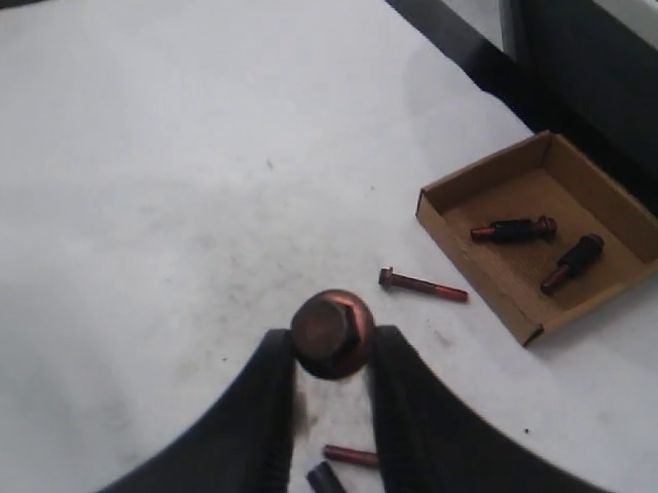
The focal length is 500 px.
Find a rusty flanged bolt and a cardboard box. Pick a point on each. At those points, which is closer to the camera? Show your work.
Rusty flanged bolt: at (332, 328), depth ~ 10.9 cm
Cardboard box: at (542, 175), depth ~ 50.5 cm
Comparison: 10.9 < 50.5
Answer: rusty flanged bolt
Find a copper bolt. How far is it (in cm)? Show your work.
Position in the image: (389, 279)
Edge pixels: (379, 276), (466, 291)
Span in the image = sqrt((466 - 379)**2 + (291 - 276)**2) = 88 px
Actual span ~ 7.4 cm
Depth = focal length * actual span / span in the image = 500 * 7.4 / 88 = 42.0 cm
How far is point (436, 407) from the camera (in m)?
0.081
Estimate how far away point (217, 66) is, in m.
0.591
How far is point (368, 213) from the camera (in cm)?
47.6
